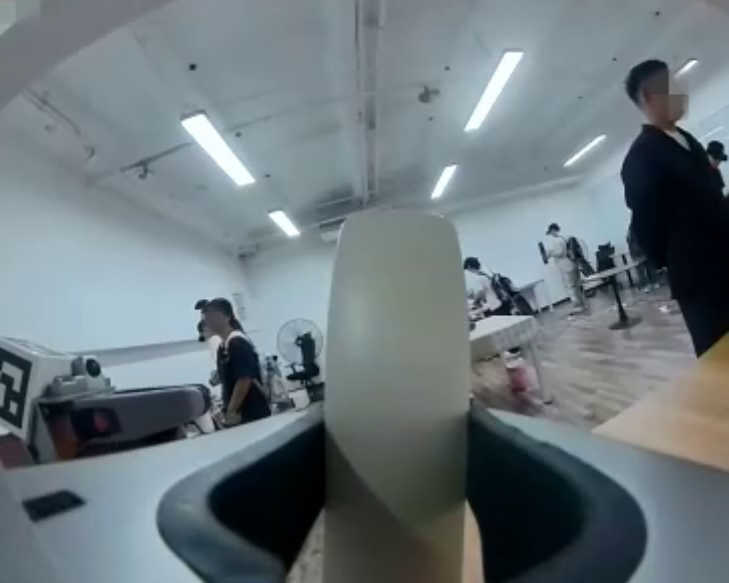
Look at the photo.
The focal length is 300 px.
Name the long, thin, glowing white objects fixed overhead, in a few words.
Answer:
Ceiling light fixtures
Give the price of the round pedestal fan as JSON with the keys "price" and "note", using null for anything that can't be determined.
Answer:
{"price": null, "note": "The photo does not show what the fan cost."}
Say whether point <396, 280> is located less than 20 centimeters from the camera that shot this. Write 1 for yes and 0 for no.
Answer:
1
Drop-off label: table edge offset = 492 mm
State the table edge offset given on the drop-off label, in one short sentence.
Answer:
The table edge offset is 492 mm.
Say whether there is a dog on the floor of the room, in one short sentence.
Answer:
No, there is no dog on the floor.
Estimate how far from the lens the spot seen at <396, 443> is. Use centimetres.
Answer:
9 centimeters
